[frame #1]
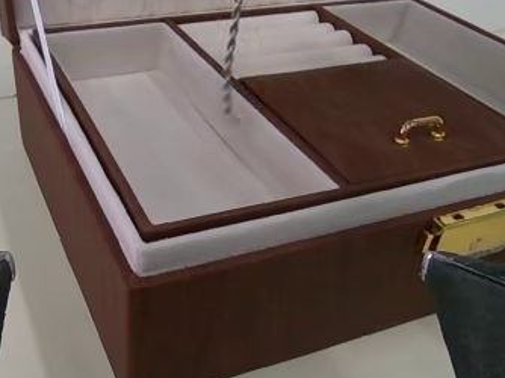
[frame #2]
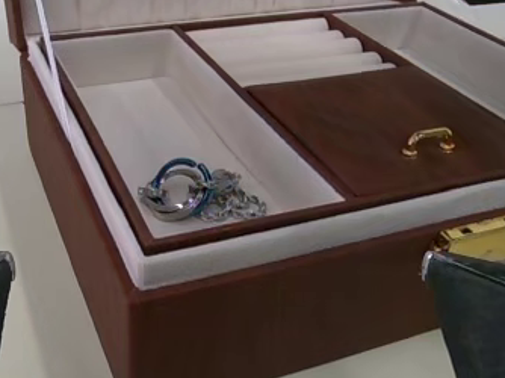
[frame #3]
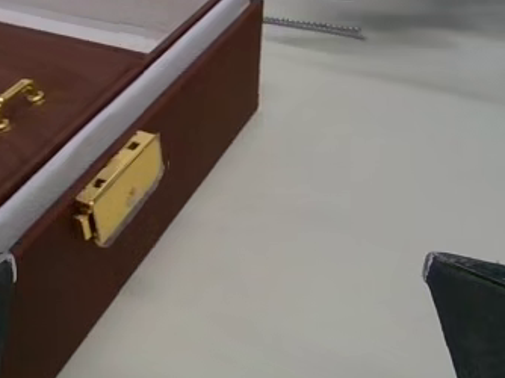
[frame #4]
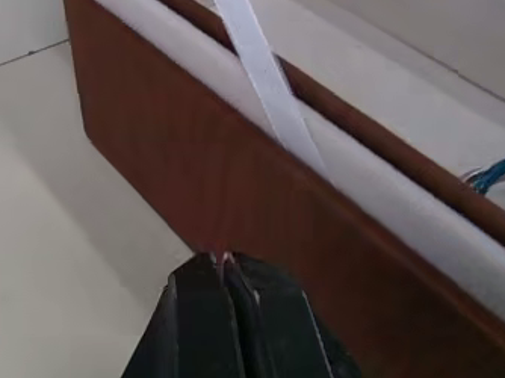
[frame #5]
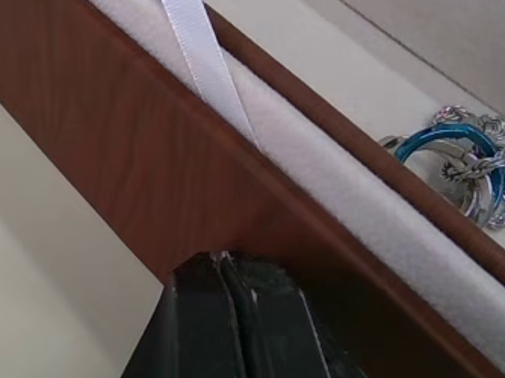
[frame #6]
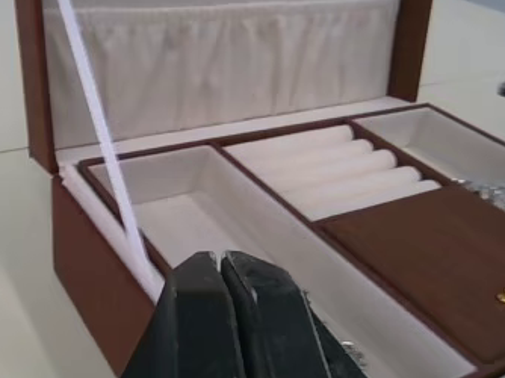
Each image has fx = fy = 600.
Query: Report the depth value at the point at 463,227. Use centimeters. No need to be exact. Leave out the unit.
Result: 24
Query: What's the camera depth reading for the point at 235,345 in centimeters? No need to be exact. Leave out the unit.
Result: 7
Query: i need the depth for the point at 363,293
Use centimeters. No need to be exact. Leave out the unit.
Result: 20
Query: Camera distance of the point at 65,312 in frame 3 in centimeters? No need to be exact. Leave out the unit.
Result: 16
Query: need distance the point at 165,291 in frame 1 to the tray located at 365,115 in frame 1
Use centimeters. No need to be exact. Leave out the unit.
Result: 10
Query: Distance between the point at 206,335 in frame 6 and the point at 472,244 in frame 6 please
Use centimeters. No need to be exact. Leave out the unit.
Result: 18
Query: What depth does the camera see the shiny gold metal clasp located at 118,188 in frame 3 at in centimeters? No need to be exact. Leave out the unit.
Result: 16
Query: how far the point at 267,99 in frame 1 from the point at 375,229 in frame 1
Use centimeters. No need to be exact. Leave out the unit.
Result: 7
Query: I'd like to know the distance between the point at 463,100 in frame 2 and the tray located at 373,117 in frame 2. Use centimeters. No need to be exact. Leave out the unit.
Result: 4
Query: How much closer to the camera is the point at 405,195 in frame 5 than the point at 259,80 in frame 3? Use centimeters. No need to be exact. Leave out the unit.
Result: 20
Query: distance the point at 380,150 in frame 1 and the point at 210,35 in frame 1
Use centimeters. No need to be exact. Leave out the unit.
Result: 12
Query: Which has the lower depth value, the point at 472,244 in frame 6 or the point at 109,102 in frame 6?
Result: point at 472,244 in frame 6
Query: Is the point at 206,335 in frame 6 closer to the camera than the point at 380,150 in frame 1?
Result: Yes.
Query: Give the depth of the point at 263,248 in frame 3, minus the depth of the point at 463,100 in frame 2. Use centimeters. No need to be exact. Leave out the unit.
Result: -4
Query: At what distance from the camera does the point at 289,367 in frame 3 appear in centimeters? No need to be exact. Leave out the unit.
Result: 16
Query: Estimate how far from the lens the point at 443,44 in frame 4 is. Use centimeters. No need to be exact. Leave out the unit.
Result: 16
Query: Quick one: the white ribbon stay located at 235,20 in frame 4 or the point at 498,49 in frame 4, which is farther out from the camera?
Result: point at 498,49 in frame 4
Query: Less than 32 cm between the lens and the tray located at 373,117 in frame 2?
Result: Yes.
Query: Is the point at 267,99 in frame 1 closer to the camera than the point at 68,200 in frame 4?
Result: No.
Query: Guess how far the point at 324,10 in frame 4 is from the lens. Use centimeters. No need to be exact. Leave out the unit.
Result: 18
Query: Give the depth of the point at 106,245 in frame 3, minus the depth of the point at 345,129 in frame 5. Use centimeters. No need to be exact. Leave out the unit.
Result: 7
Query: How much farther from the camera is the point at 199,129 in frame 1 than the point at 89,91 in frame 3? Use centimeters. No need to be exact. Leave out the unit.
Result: 10
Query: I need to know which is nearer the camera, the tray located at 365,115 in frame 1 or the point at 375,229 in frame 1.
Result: point at 375,229 in frame 1
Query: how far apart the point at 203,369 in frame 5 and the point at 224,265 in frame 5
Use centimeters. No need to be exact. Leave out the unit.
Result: 2
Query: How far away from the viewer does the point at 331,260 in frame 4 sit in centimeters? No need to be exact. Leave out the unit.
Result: 11
